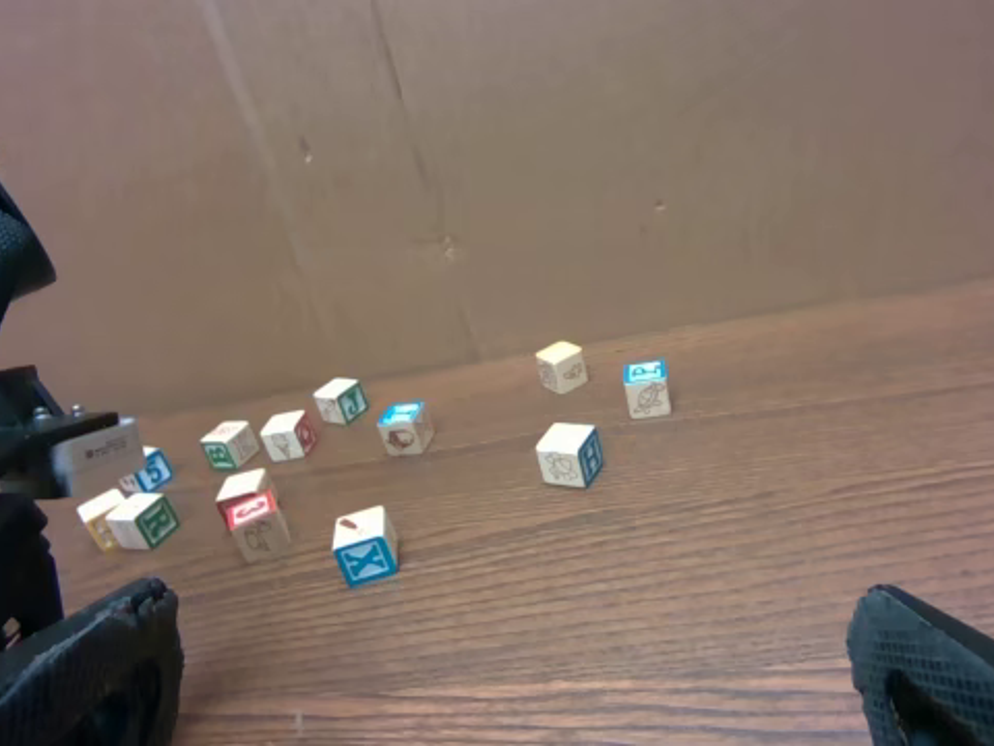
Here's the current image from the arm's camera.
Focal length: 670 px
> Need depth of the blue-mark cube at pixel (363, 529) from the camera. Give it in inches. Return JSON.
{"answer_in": 15.6}
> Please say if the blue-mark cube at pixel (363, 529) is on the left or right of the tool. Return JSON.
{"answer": "left"}
